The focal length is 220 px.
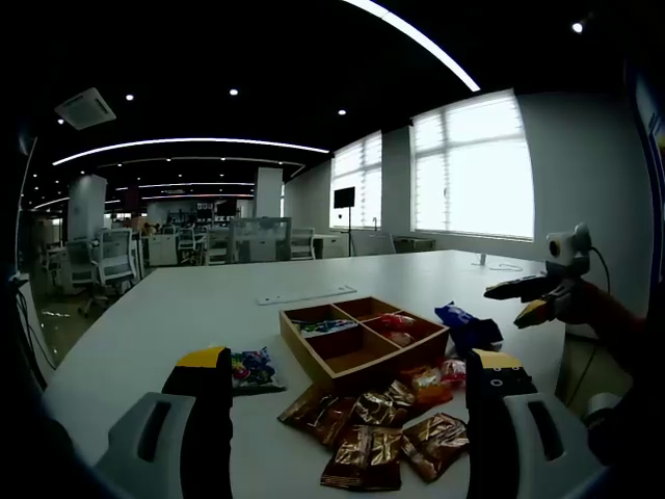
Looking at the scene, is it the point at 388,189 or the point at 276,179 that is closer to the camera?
the point at 388,189

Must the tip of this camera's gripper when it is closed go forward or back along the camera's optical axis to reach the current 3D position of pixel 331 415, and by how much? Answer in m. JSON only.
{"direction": "forward", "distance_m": 0.041}

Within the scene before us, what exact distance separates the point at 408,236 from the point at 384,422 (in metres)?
3.024

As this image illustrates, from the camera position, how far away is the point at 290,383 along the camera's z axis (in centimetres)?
23.6

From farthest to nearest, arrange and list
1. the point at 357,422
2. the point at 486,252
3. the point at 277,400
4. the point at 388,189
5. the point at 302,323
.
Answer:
the point at 388,189, the point at 486,252, the point at 302,323, the point at 277,400, the point at 357,422

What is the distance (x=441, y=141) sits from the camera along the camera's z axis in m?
2.500

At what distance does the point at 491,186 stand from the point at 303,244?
2770 millimetres

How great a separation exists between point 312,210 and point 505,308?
5.260 metres

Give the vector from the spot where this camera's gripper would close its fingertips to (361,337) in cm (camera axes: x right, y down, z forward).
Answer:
(2.6, 8.3, 19.6)

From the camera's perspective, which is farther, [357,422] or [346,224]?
[346,224]

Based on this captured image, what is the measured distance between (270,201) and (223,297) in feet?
17.622

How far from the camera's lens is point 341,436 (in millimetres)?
142

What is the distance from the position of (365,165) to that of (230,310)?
3868mm

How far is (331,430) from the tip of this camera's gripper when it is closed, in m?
0.115

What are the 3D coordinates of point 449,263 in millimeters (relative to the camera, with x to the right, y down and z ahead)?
(600, 71, 1168)

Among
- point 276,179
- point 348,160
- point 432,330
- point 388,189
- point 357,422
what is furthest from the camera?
point 276,179

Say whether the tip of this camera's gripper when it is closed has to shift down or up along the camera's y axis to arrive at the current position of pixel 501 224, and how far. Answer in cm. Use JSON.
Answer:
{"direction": "up", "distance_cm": 35.1}

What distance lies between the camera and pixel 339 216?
4.382 metres

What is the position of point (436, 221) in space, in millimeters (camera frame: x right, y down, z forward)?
(1206, -390, 2711)

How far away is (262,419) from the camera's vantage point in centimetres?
16.5

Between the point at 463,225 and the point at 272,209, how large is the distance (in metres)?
4.648

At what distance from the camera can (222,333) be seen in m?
0.339

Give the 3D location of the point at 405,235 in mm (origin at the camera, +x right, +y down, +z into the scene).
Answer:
(866, -230, 3091)

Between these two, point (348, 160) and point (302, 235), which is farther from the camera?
point (348, 160)

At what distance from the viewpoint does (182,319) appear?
35.4cm

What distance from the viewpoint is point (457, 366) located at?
233mm

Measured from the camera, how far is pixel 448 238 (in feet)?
8.298
